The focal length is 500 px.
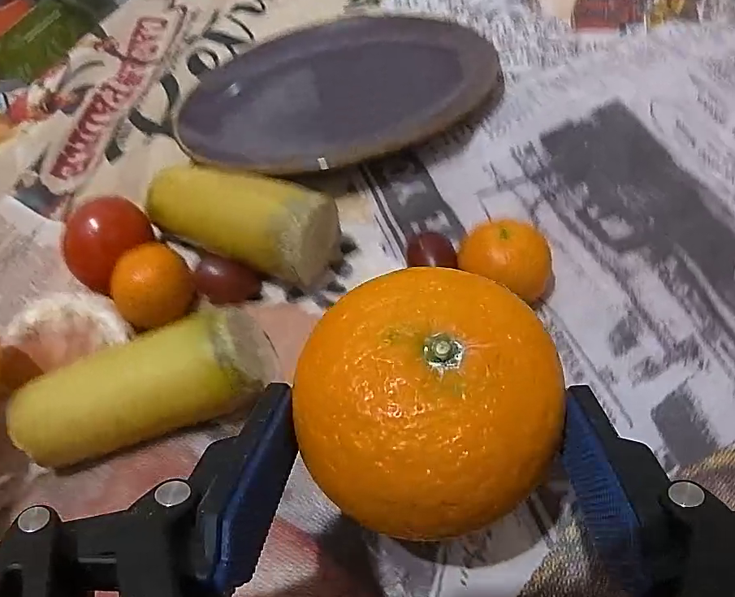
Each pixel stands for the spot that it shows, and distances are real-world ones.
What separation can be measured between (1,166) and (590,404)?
465 millimetres

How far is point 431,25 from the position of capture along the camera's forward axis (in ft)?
0.99

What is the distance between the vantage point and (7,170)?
1.107 feet

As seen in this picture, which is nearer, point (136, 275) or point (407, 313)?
point (407, 313)

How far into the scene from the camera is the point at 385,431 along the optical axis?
3.60 inches

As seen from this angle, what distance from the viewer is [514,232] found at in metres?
0.17

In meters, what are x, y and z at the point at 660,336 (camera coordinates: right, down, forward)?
(0.102, 0.015, 0.154)

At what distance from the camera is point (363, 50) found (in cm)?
31.2

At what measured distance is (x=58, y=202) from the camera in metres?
0.31

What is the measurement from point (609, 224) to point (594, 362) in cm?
6.6

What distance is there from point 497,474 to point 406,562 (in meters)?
0.06

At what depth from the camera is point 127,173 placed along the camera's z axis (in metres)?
0.30

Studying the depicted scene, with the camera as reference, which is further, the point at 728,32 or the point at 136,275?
the point at 728,32

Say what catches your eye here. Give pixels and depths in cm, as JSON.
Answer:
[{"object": "tomato", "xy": [107, 239], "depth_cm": 21.3}, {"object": "purple plate", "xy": [343, 101], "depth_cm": 28.2}, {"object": "newspaper-print cloth", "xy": [684, 190], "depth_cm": 18.7}]

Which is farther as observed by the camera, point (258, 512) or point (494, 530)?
point (494, 530)

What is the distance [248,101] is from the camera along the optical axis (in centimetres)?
29.9

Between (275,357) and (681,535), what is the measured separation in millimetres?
149

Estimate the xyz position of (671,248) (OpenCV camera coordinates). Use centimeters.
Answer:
(12.0, -1.9, 17.2)
